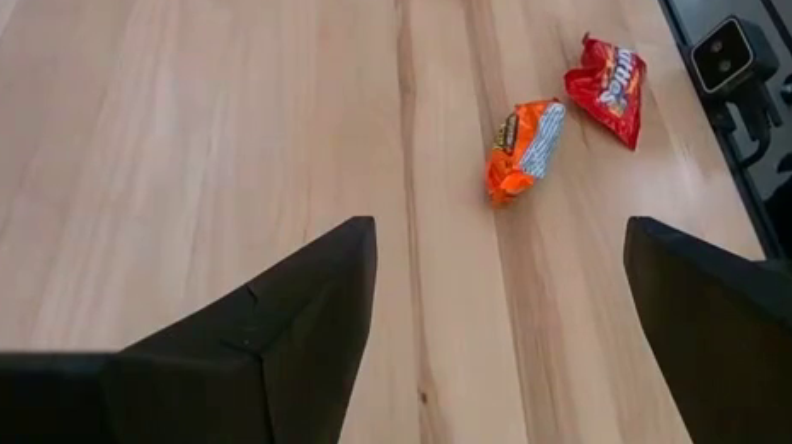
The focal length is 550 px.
**Question:** How much do the fingers need to go left or right to get in line with the red candy packet at column 605, row 80? Round it.
**Answer:** 3 inches to the right, roughly.

**Question:** Is the red candy packet at column 605, row 80 beyond where the jaws end up after a 5 inches advance along their pointing direction? Write 1 for yes and 0 for no.
**Answer:** 1

